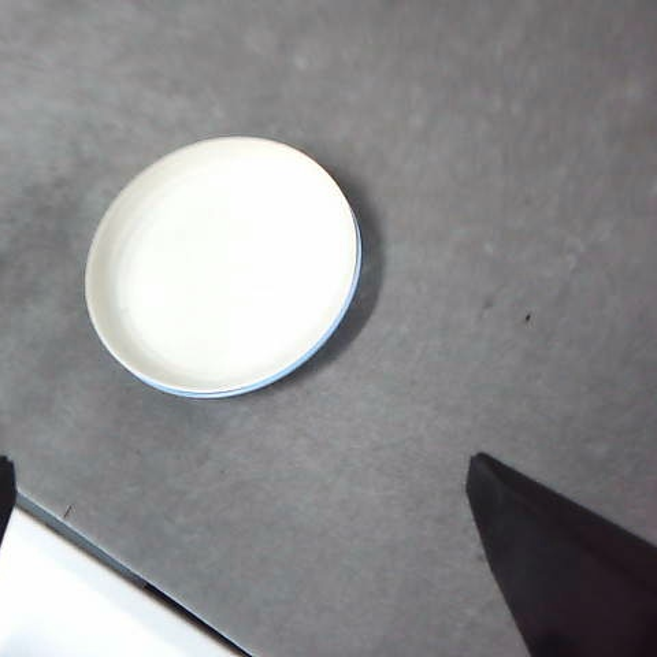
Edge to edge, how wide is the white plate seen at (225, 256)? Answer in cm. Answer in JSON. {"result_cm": 19.8}
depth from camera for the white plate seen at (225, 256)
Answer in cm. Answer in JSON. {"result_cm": 46.6}
